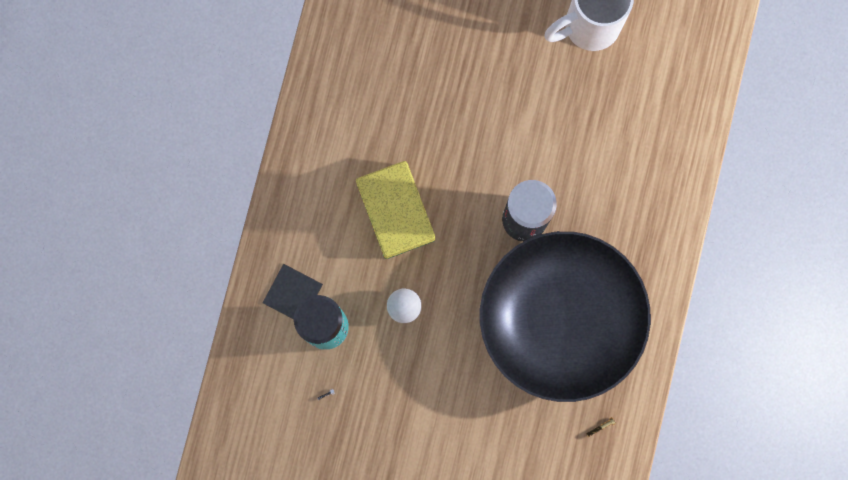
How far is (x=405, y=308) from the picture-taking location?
1722mm

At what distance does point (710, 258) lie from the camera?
8.723 ft

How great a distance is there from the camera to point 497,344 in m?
1.729

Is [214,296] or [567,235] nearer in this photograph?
[567,235]

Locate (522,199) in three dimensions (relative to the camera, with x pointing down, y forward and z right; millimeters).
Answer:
(-44, 1641, 107)

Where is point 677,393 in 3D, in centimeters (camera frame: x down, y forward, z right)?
(26.8, 263.0, 44.2)

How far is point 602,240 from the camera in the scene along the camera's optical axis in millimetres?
1718

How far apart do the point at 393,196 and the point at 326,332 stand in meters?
0.206

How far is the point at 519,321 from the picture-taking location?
1754 mm

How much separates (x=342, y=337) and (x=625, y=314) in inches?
12.90

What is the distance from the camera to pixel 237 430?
1.745 meters

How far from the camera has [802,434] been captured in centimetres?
262.1

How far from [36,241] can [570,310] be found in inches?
49.18

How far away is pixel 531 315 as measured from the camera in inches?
69.14

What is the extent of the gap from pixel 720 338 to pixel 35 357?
1.200 m

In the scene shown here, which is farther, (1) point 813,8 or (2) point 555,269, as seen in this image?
(1) point 813,8
